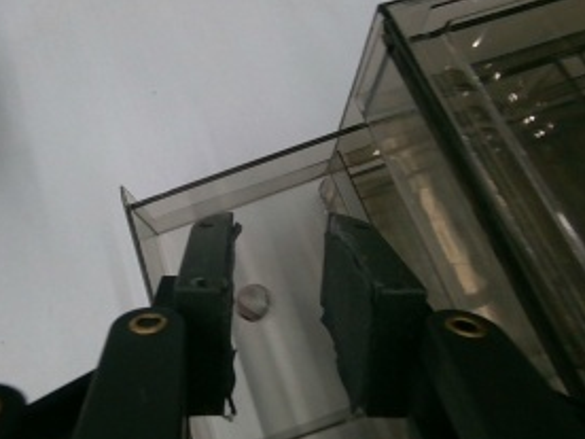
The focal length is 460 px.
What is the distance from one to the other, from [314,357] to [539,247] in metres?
0.11

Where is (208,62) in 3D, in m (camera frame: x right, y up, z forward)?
(-0.042, 0.077, 0.222)

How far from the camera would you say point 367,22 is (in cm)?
23.5

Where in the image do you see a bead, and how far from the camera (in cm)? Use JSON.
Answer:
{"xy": [251, 300], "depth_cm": 18.3}

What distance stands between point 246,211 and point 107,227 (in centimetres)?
6.1

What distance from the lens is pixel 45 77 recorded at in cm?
21.4

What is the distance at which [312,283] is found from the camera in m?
0.19

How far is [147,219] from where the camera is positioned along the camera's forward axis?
14.0cm

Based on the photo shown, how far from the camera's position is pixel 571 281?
0.275ft

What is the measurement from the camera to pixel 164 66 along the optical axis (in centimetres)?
22.0

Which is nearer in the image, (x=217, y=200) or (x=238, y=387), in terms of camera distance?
(x=217, y=200)

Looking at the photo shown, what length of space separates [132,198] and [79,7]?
12.0 cm

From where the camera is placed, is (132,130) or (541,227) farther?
(132,130)

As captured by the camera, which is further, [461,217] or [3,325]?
[3,325]

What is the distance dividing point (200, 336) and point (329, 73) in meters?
0.18

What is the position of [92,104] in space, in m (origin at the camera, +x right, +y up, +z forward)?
(-0.096, 0.055, 0.210)

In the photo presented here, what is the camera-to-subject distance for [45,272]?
181 mm

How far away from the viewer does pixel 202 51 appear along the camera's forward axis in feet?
0.73
